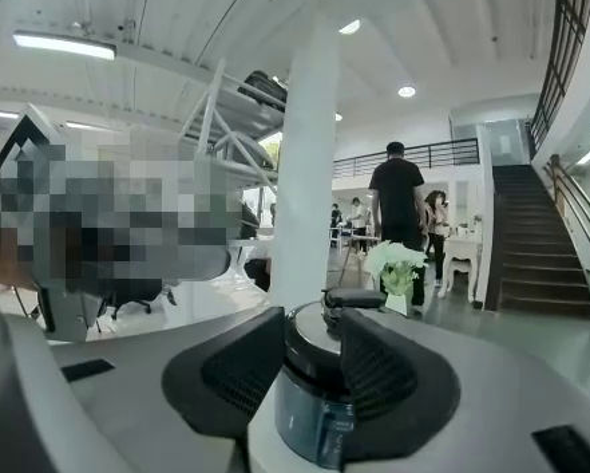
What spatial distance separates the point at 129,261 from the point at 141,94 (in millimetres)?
4057

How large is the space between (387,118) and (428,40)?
10.546 feet

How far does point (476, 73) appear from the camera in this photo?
11.462 feet

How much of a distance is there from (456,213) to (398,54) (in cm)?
489.1

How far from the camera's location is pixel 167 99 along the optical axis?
2.655 meters

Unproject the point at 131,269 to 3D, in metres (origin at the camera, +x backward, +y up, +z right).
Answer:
(-0.107, -0.022, -0.099)

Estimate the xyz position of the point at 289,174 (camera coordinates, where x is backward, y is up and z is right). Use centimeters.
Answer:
(-106.8, 33.4, -3.2)

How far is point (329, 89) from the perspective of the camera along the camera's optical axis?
1.067m

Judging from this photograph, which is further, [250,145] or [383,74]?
[383,74]

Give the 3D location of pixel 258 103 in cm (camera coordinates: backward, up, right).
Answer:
(-108.6, 80.7, -23.7)

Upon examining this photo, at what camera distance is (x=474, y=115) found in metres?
4.300

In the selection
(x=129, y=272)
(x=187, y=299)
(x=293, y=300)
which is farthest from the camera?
(x=293, y=300)

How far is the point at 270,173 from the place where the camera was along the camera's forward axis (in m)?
1.197

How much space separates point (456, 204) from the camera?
477.0cm

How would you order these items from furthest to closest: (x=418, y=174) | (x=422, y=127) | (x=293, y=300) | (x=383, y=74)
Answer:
(x=422, y=127)
(x=383, y=74)
(x=418, y=174)
(x=293, y=300)

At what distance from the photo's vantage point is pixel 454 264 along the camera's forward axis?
2338 mm

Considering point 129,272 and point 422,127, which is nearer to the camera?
point 129,272

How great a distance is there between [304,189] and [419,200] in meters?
1.348

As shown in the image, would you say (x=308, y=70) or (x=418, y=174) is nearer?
(x=308, y=70)

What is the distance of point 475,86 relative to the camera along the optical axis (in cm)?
372.3

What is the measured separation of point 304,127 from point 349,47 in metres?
5.409

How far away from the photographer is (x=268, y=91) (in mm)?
1086

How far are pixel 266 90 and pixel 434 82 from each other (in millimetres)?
7001
